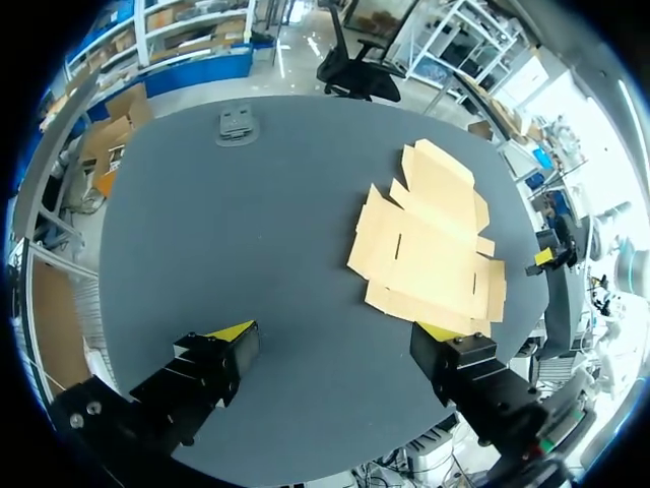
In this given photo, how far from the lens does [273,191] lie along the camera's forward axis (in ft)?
0.965

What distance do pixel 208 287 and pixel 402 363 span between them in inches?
11.27

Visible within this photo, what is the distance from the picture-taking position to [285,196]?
0.297 metres

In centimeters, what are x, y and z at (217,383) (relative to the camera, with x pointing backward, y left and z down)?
(-6.4, 4.6, 5.3)

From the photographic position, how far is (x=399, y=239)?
32.9 centimetres

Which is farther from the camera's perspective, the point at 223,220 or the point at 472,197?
the point at 472,197

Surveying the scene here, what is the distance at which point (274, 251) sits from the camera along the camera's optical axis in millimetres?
269

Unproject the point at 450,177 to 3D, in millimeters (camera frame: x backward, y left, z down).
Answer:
(-427, -272, -174)

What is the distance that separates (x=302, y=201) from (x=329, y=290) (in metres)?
0.132

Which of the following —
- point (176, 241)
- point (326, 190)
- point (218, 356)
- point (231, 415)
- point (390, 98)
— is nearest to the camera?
point (218, 356)

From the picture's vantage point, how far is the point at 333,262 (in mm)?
288

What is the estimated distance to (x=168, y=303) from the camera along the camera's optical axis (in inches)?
8.17

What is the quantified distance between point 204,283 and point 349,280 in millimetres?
192

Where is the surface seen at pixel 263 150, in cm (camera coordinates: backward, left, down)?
(-31.1, 11.6, -16.6)

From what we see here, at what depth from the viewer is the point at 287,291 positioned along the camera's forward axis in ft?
0.852

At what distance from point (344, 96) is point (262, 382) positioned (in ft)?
5.704

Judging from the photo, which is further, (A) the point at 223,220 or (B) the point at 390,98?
(B) the point at 390,98

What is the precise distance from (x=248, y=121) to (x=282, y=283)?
0.935ft

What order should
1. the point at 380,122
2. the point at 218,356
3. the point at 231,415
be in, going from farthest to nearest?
the point at 380,122, the point at 231,415, the point at 218,356

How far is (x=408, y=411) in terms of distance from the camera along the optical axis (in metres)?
0.249

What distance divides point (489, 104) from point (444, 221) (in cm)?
142.4

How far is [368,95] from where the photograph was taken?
3.627 feet
